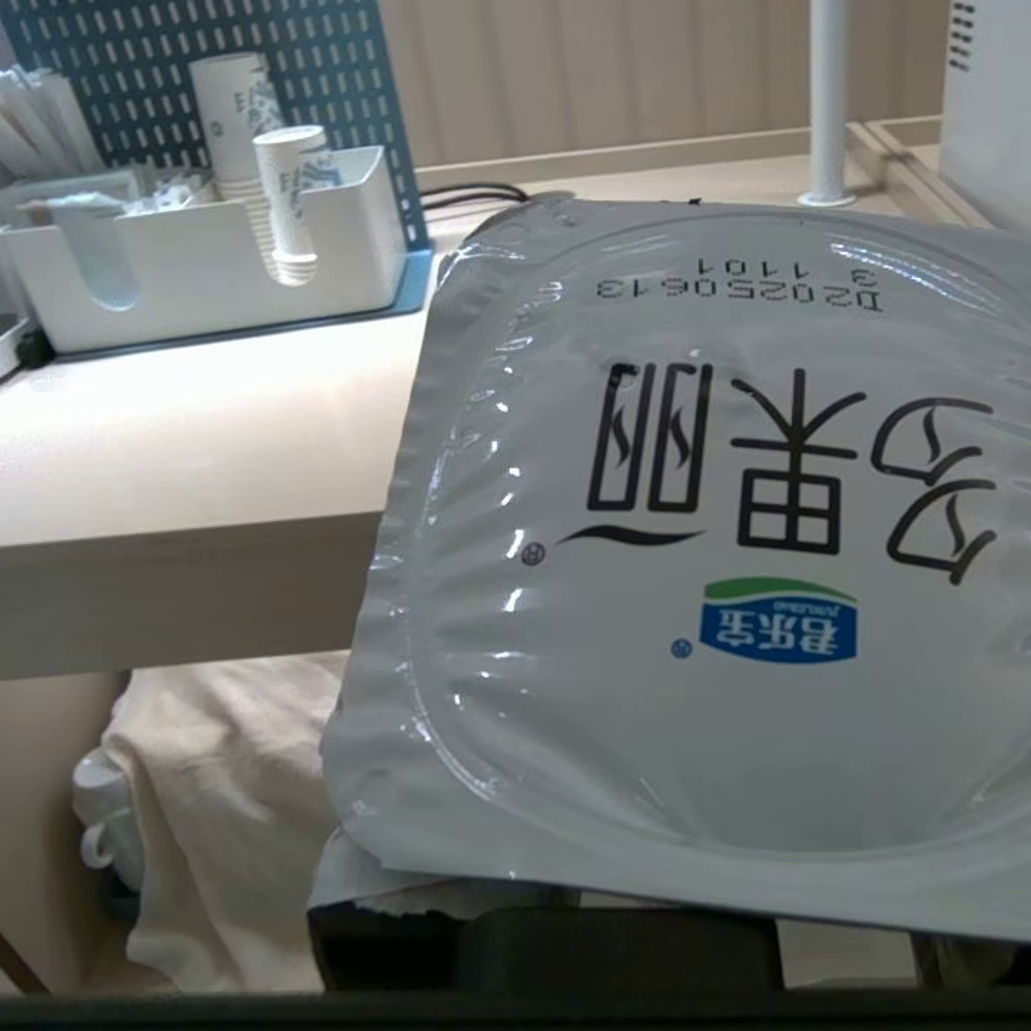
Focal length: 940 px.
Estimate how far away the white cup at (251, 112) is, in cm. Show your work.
Physical size: about 6.1 cm
Endpoints: (202, 125), (279, 105)
Size in the image = sqrt((279 - 202)^2 + (125 - 105)^2) = 80 px
Distance from the camera = focal length * physical size / size in the image = 940 * 6.1 / 80 = 71.7 cm
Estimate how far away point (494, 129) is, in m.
1.060
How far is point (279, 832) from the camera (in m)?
0.818
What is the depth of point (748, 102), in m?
1.051
